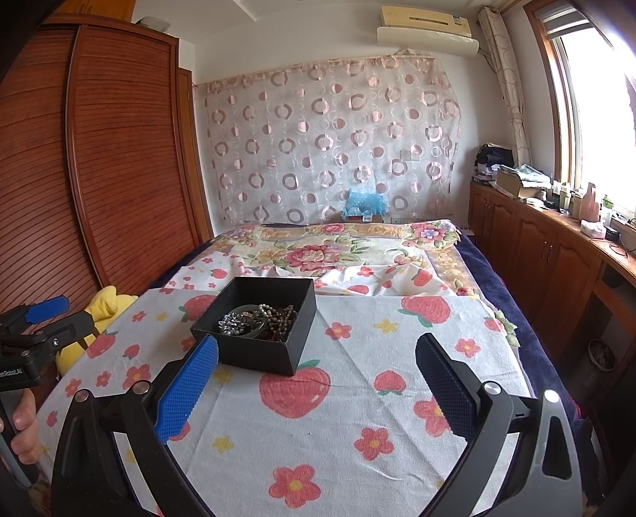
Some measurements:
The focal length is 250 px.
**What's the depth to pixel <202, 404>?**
Around 0.7 ft.

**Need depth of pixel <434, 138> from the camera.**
Around 5.4 ft.

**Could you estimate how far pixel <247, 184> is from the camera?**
Around 7.0 ft.

